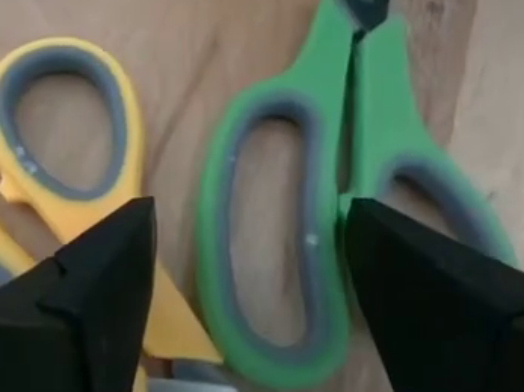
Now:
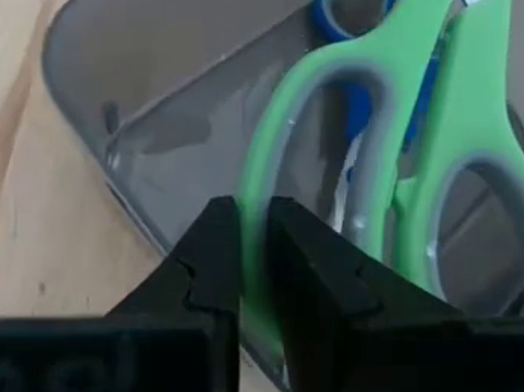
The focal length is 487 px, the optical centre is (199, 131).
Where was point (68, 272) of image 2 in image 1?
out of view
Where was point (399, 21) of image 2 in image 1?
moved
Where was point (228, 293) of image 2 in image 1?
on the gripper
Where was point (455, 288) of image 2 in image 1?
out of view
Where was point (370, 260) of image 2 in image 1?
on the gripper
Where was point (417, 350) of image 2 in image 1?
on the gripper
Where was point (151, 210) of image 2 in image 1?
out of view
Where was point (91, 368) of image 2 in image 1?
on the gripper
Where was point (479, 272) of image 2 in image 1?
out of view
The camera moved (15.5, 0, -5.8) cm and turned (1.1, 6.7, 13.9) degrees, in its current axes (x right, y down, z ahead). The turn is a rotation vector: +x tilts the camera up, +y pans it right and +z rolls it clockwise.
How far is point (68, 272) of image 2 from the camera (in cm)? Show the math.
In image 1: out of view, so can't triangulate
Depth ≈ 16.9 cm
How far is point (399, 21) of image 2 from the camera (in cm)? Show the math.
In image 1: it moved, so can't triangulate
Depth ≈ 11.3 cm
